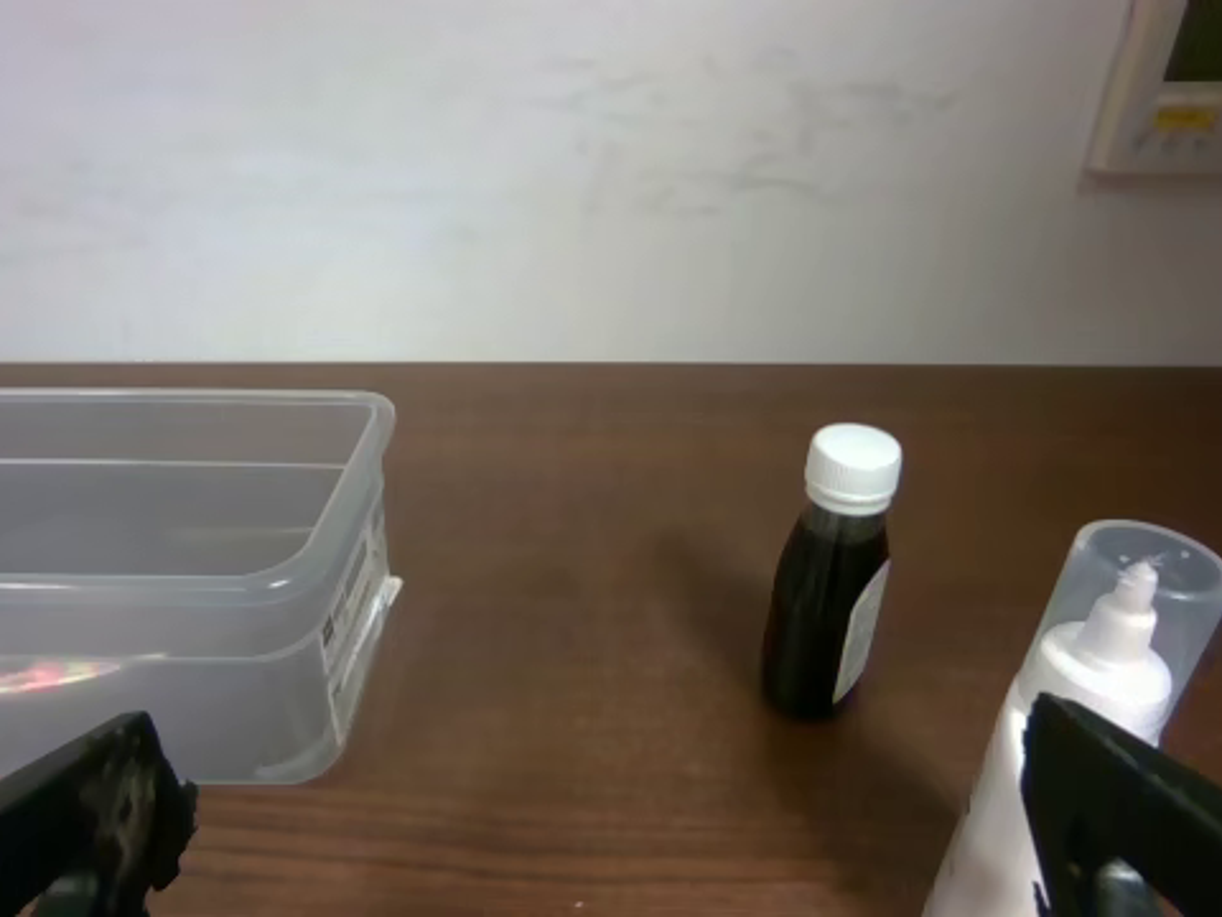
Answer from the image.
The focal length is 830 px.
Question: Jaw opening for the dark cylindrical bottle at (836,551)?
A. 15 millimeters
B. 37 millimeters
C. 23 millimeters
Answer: B.

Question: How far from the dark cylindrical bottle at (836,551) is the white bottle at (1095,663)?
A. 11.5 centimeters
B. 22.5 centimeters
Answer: A.

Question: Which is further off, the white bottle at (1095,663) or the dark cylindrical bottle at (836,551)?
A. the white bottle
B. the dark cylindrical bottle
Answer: B.

